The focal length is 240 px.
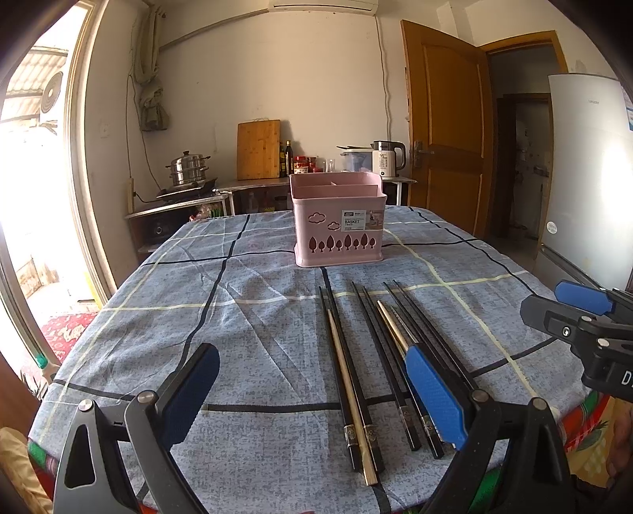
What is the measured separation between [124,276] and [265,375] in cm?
154.2

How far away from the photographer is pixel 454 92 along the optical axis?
3.625 feet

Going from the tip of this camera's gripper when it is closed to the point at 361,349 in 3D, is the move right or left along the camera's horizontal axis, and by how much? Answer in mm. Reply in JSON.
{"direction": "right", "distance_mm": 46}

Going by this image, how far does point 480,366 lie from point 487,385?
0.076 feet

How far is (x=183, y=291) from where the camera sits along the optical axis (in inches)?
12.90

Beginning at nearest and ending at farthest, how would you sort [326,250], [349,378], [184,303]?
[349,378], [184,303], [326,250]

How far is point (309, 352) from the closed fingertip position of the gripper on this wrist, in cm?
10.4

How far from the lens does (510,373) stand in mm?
167

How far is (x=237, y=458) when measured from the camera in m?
0.130

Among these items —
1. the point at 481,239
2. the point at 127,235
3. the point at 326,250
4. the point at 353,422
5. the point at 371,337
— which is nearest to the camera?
the point at 353,422

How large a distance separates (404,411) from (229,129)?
6.212 feet

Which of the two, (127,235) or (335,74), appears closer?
(127,235)

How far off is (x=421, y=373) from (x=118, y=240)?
1648 mm

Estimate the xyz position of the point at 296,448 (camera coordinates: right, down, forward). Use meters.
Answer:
(-0.012, 0.121, 0.140)

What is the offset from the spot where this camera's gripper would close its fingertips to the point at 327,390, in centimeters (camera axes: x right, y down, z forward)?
(1.2, 5.9, 5.7)

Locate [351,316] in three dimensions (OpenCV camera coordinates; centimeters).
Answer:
(4.3, 4.5, 27.2)

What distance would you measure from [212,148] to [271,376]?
182.2 centimetres

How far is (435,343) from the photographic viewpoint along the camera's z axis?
0.736ft

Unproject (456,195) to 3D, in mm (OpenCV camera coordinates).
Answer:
(1046, -596, 1487)

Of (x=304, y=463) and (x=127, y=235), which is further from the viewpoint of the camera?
(x=127, y=235)

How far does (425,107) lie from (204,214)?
5.192ft

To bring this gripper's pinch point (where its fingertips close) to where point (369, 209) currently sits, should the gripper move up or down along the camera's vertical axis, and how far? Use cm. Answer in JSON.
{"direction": "up", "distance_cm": 13.9}

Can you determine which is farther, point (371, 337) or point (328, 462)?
point (371, 337)

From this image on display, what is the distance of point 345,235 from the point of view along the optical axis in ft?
1.237

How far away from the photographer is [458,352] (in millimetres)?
208

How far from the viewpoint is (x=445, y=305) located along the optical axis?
0.906 ft

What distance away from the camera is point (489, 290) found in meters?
0.295
